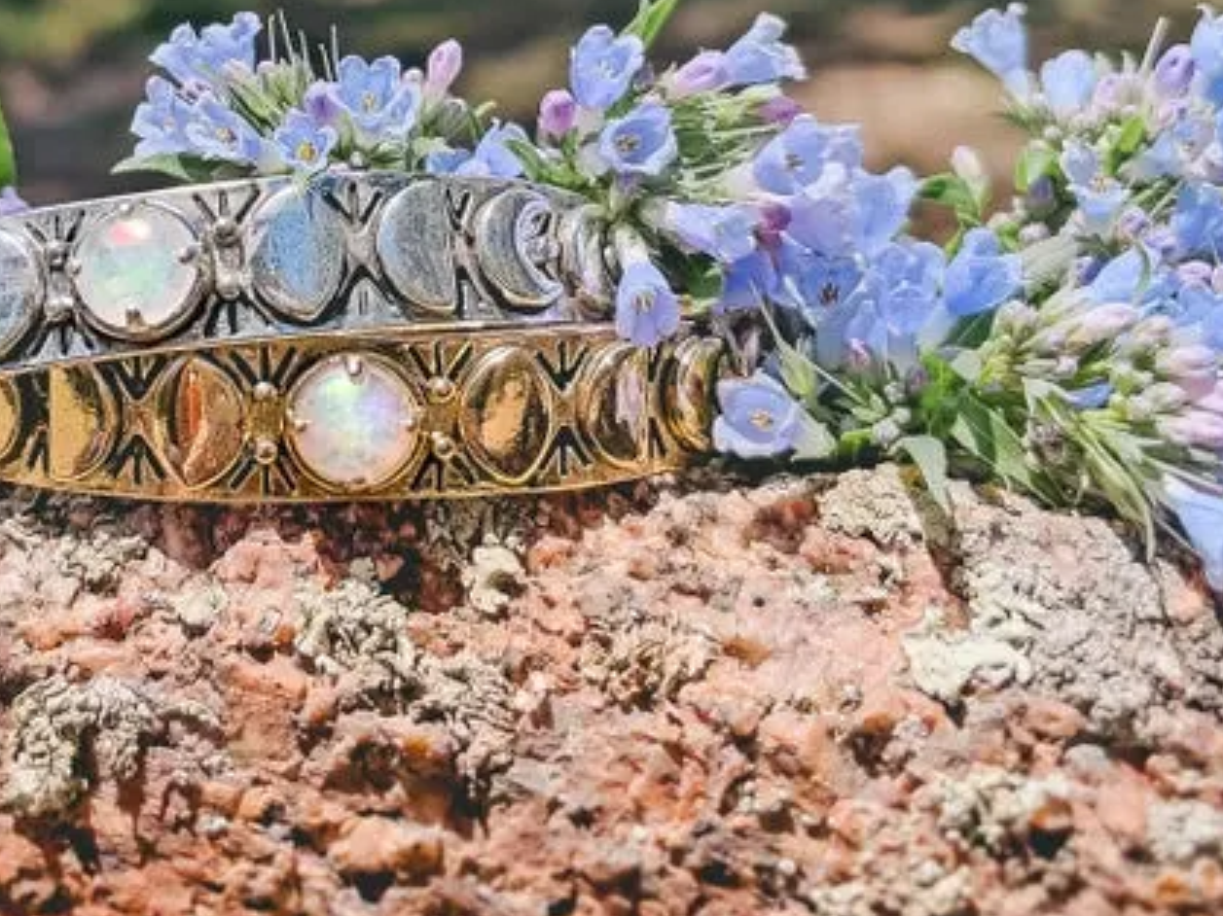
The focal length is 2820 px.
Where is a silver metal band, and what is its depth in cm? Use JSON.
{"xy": [205, 275], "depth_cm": 18.7}
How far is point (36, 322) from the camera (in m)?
0.189
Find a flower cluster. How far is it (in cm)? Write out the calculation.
Location: (305, 109)
Opposite edges: (141, 103), (503, 132)
Span in pixels = √((503 − 141)² + (132 − 103)²) = 363 px
Real span ≈ 2.6 cm
Depth = focal length × real span ÷ span in pixels = 2820 × 2.6 ÷ 363 = 20.2 cm
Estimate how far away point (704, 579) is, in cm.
18.8
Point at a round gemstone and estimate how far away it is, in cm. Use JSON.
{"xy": [354, 424], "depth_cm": 18.7}
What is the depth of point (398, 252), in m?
0.187
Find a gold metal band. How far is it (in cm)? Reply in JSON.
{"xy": [334, 412], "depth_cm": 18.7}
